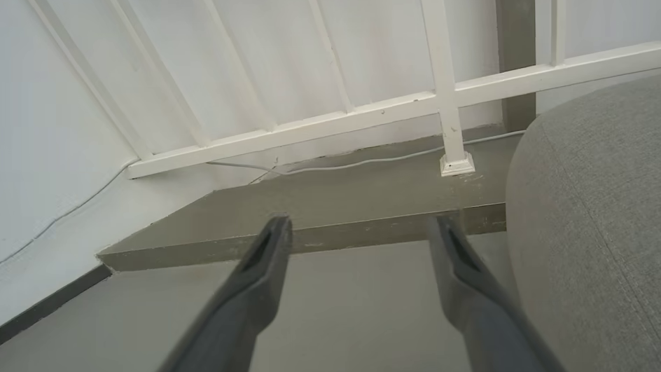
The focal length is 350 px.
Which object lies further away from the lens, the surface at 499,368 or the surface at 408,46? The surface at 408,46.
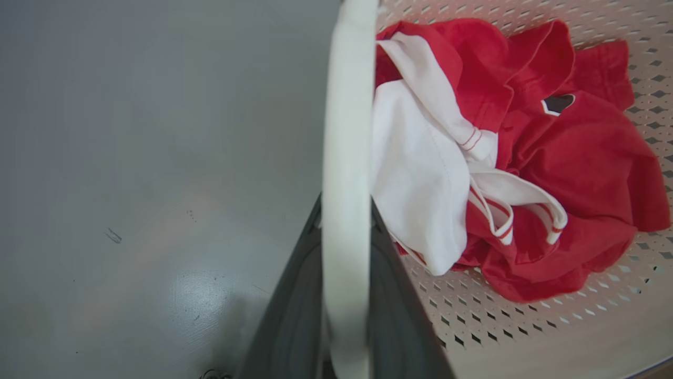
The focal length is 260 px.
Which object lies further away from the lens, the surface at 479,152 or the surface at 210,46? The surface at 210,46.
